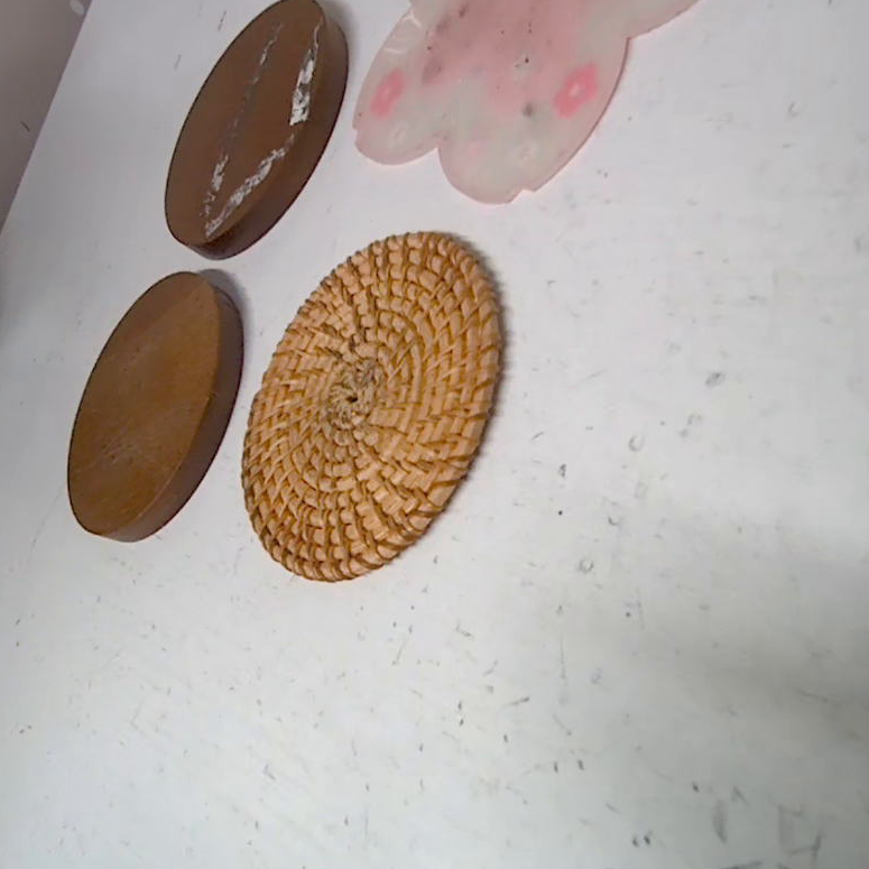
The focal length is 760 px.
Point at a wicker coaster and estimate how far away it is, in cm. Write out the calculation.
Pixel: (387, 362)
Edges: (299, 573), (448, 237)
Apparent size = sqrt((448 - 299)^2 + (573 - 237)^2) = 368 px
Physical size ≈ 10.5 cm
Depth = focal length * physical size / apparent size = 760 * 10.5 / 368 = 21.7 cm
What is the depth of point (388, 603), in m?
0.212
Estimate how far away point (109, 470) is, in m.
0.314
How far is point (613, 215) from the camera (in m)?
0.198
